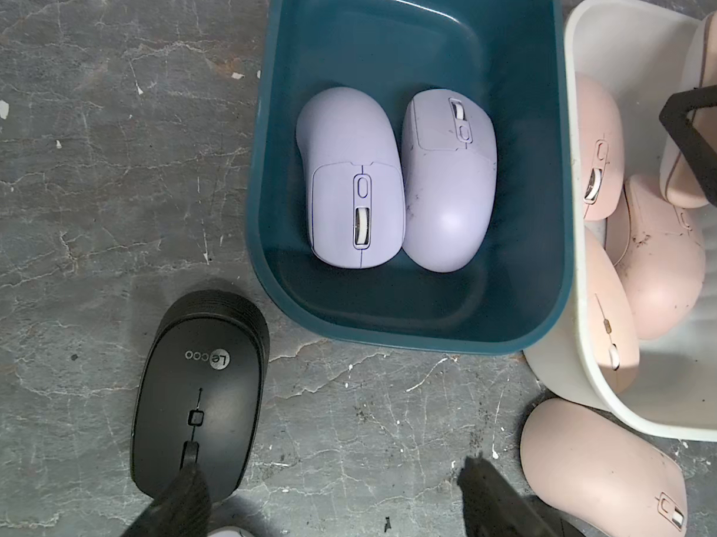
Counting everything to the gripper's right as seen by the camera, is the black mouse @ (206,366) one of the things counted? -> no
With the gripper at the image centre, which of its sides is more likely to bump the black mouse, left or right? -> left
